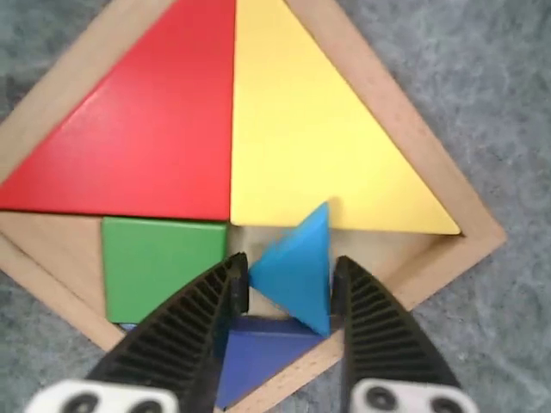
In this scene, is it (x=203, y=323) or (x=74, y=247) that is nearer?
(x=203, y=323)

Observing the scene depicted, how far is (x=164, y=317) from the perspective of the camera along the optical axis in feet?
0.320

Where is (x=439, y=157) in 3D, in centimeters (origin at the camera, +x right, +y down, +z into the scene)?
(4.6, -1.5, 11.5)

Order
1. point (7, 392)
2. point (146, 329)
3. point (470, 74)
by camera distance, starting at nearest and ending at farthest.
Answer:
point (146, 329)
point (470, 74)
point (7, 392)

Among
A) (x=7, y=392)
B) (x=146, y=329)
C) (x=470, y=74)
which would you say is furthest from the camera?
(x=7, y=392)

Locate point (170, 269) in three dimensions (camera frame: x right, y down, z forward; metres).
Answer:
(-0.035, 0.020, 0.122)

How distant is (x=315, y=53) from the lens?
0.104 m

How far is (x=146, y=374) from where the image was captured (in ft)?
0.265

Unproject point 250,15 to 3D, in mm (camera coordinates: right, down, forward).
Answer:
(-9, -49, 101)

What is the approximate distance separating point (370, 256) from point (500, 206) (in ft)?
0.147

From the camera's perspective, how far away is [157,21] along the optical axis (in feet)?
0.332

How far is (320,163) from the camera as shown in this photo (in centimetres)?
11.4

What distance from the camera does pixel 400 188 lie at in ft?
0.385

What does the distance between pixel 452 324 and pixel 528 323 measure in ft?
0.092

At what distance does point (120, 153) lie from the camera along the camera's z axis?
0.111 m

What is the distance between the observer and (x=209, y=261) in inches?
4.80

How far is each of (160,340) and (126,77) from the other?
69 mm

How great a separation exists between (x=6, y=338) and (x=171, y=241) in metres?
0.077

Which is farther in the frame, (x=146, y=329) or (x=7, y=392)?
(x=7, y=392)

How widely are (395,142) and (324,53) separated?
0.032 m

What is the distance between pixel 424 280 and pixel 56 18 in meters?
0.134

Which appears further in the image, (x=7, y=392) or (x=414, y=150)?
(x=7, y=392)

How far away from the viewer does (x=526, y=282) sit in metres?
0.136
